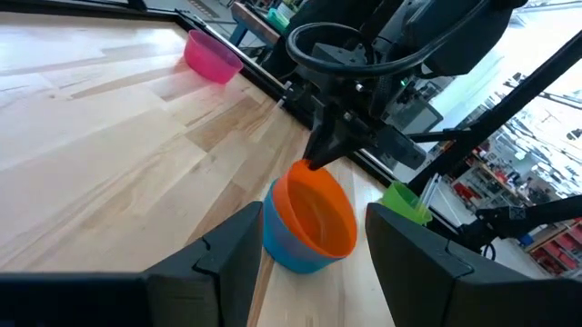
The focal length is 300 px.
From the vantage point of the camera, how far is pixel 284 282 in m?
0.309

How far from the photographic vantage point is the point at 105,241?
0.232 m

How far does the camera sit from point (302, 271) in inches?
12.70

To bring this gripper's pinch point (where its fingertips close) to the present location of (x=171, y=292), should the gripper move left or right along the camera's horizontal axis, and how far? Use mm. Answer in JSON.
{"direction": "left", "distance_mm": 29}

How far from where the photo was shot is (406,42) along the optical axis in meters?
0.261

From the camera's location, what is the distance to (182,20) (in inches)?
27.05

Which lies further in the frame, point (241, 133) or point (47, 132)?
point (241, 133)

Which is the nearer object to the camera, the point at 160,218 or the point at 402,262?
the point at 402,262

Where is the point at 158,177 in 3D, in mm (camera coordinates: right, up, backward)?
(-140, -12, -306)

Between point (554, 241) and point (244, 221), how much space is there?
17.169 ft

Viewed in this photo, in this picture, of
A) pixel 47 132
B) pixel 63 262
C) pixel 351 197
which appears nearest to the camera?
pixel 63 262

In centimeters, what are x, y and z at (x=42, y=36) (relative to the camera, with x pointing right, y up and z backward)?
(-29.5, 15.2, -34.3)

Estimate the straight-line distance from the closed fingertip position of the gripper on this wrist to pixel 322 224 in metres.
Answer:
0.290

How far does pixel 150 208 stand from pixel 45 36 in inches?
10.23

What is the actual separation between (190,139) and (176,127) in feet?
0.077

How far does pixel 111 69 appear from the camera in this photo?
0.384 metres

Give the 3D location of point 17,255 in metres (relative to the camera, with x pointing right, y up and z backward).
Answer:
(-0.181, -0.059, -0.191)

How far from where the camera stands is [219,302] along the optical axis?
6.4cm

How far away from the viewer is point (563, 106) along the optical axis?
4249mm

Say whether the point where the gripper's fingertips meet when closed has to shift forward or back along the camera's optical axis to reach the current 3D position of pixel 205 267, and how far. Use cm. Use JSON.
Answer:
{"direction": "back", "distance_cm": 4.8}

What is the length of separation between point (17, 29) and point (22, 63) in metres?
0.065

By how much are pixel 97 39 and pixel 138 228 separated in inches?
12.57

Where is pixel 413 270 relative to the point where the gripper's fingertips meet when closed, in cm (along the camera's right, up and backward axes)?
(1.9, -0.6, 3.8)

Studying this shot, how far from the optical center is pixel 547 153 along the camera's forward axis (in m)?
4.294

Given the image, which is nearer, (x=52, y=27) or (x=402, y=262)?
(x=402, y=262)

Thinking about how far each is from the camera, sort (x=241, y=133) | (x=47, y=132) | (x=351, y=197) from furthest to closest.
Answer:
1. (x=351, y=197)
2. (x=241, y=133)
3. (x=47, y=132)

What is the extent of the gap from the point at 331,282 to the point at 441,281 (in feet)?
1.051
